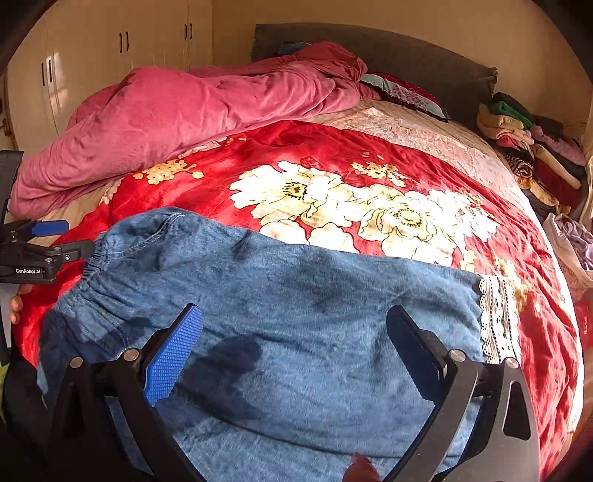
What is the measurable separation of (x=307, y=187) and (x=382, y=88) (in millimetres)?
1365

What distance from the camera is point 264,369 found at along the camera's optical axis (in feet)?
0.454

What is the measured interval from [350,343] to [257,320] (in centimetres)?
7.3

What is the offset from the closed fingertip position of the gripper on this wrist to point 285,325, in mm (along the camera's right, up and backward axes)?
(-8, -24, -33)

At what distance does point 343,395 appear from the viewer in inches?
5.14

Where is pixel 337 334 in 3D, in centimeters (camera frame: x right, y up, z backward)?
(3.2, -6.9, -16.1)

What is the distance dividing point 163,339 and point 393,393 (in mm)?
158

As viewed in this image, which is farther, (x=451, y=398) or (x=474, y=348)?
(x=474, y=348)

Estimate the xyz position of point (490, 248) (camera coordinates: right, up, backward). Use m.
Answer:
(0.300, -0.006, -0.252)

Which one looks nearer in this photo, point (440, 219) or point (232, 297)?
point (232, 297)

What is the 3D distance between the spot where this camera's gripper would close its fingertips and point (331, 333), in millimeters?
52

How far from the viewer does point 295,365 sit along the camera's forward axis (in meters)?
0.144

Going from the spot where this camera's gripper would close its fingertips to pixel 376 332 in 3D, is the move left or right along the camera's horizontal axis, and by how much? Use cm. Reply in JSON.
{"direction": "right", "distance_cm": 6.4}

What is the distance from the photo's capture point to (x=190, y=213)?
0.207 meters

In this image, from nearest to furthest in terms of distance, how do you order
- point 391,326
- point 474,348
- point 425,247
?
point 391,326 → point 474,348 → point 425,247

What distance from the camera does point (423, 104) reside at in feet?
3.514

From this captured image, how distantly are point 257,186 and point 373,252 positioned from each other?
0.164 metres

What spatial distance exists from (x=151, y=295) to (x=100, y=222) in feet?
0.716

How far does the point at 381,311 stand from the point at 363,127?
0.625 m

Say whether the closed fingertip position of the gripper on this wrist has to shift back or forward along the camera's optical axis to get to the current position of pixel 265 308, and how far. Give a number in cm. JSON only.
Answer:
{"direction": "forward", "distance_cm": 4.3}

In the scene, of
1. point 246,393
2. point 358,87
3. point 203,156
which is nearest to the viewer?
point 246,393

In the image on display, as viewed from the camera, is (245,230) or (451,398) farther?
(245,230)

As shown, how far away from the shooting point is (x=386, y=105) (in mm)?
1023

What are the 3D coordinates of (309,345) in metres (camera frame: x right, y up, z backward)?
(0.011, -0.074, -0.155)

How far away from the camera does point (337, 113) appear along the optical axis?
0.707m

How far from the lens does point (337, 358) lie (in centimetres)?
15.2

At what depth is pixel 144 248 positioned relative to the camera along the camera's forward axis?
191 mm
